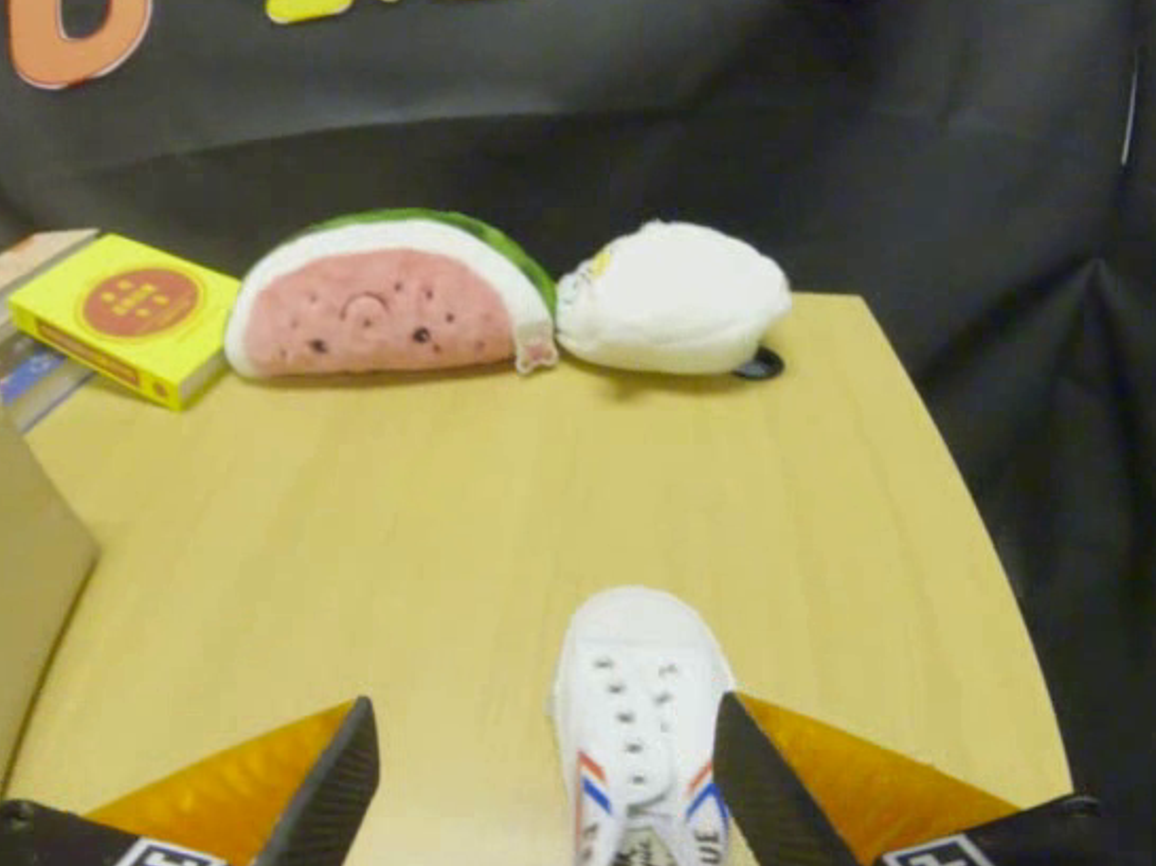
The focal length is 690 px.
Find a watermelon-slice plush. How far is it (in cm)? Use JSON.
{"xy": [390, 301], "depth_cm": 54.4}
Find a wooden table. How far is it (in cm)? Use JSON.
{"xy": [456, 524], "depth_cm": 43.7}
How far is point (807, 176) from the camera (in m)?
0.74
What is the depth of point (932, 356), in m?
0.85
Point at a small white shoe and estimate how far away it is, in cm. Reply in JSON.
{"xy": [642, 786], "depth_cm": 22.8}
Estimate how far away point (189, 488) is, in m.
0.48
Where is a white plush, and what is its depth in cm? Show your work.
Pixel: (672, 297)
Edges: (557, 299), (790, 299)
Apparent span = 790 − 557 = 233 px
Real span ≈ 19.4 cm
Distance from the camera = focal length × real span / apparent span = 690 × 19.4 / 233 = 57.5 cm
